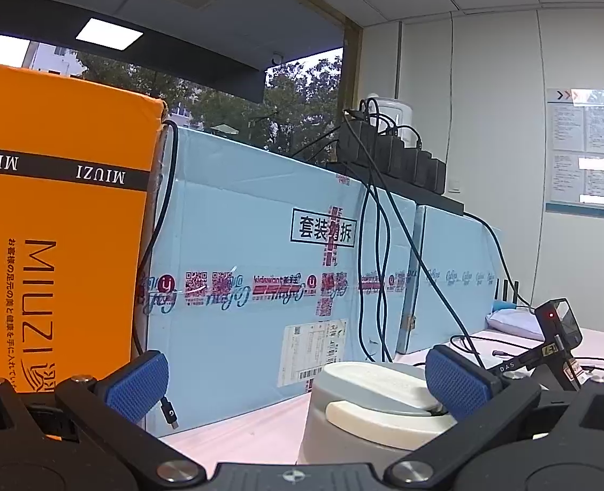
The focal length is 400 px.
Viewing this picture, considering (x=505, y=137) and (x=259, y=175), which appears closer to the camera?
(x=259, y=175)

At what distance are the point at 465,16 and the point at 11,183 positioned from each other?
10.055 ft

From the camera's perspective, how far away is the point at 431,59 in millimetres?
2601

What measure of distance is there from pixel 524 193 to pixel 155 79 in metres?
3.279

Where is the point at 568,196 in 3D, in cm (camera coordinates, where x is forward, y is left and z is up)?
(195.9, -155.9, 29.9)

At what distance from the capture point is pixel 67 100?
0.214 m

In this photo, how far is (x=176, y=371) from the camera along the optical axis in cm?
33.4

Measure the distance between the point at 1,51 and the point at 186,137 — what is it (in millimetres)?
3568

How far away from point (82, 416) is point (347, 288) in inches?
18.71

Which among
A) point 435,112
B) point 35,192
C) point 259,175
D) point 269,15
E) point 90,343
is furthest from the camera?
point 269,15

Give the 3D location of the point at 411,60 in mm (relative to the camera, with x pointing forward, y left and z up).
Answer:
(2708, -823, 1388)

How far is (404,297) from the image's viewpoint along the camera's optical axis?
2.177 ft

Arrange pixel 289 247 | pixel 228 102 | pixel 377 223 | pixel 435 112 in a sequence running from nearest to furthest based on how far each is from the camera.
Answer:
1. pixel 289 247
2. pixel 377 223
3. pixel 435 112
4. pixel 228 102

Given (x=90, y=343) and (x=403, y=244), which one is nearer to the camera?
(x=90, y=343)

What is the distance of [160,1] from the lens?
2.744 meters

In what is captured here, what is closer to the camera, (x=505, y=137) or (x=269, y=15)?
(x=505, y=137)

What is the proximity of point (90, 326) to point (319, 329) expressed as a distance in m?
0.301

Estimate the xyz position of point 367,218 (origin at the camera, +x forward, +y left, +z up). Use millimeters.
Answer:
(551, -90, 38)

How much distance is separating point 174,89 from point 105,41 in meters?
0.865

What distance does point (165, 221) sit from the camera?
1.037ft

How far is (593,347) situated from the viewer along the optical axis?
823 mm

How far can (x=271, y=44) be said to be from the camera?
137.47 inches

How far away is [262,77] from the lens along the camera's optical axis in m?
3.951
